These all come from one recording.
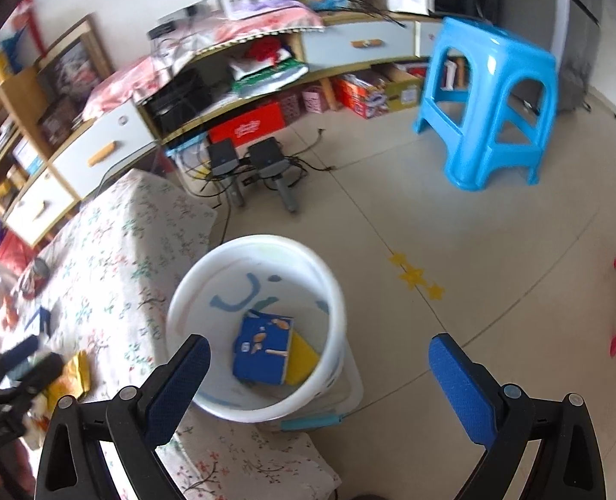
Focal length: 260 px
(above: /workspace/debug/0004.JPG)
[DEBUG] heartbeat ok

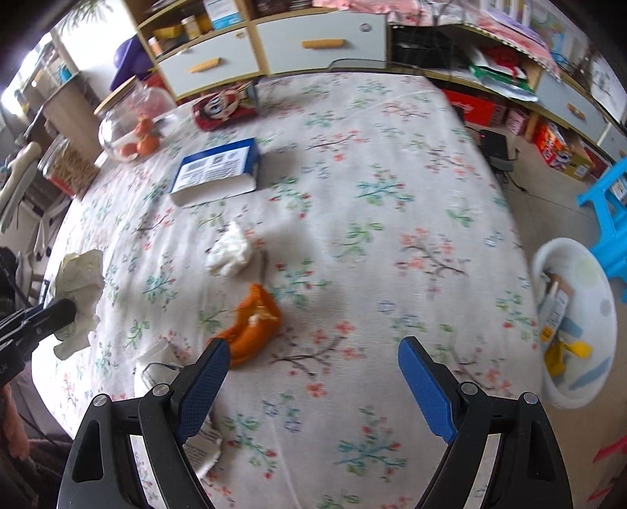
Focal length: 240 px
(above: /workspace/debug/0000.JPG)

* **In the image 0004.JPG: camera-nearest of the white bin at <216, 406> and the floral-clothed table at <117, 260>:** white bin
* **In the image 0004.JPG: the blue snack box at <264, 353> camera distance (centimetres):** 33.5
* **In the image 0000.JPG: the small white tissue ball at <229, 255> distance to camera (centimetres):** 16.8
